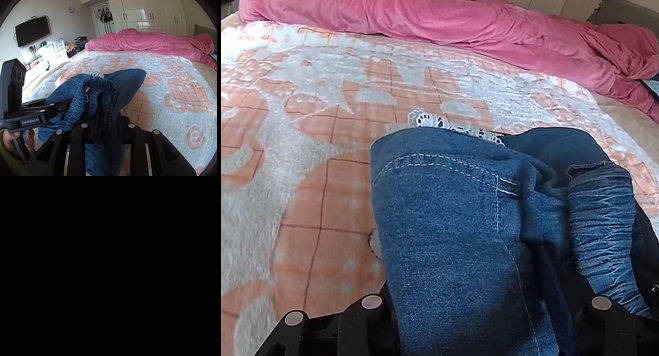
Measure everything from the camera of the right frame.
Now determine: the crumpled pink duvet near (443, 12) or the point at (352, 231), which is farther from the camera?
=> crumpled pink duvet near (443, 12)
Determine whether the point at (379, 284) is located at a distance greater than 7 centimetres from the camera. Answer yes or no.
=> yes
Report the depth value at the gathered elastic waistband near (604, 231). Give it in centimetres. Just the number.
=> 10.8
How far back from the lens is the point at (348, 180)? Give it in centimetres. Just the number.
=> 23.9
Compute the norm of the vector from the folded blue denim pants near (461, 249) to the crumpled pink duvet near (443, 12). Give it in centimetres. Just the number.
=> 72.1
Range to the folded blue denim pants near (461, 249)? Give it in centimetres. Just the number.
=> 9.6
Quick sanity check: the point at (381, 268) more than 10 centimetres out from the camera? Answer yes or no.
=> yes
